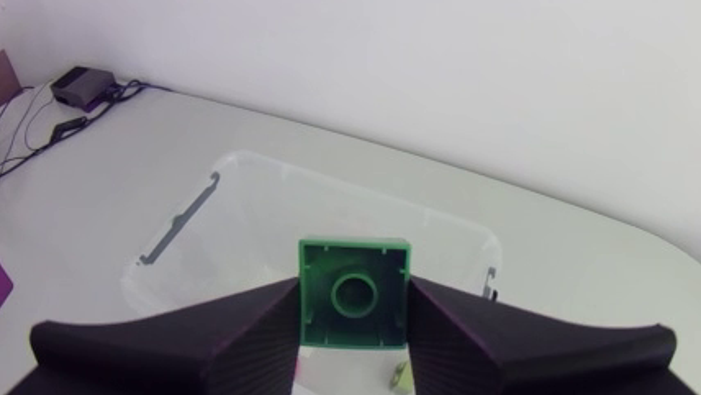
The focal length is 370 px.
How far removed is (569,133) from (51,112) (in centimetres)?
123.8

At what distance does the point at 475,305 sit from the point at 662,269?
623 mm

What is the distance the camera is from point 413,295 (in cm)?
9.5

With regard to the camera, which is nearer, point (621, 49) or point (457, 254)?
point (457, 254)

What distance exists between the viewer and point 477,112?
53.5cm

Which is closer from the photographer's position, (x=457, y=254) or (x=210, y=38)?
(x=457, y=254)

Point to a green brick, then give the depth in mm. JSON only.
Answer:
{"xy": [354, 281], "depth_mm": 108}

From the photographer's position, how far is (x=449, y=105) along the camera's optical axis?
54.9cm

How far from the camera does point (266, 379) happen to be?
0.068 m

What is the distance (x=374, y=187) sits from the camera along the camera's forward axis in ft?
1.903

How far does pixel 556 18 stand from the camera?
382mm

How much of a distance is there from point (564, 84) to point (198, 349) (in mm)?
533

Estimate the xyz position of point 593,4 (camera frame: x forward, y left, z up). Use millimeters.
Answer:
(342, -300, 237)

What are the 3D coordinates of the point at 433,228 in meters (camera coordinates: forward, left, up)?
(0.324, -0.073, -0.028)

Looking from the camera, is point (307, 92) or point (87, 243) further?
point (307, 92)

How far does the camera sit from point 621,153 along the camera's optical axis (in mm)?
457

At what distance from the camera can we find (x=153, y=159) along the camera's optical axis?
2.094ft

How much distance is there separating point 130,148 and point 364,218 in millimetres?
573
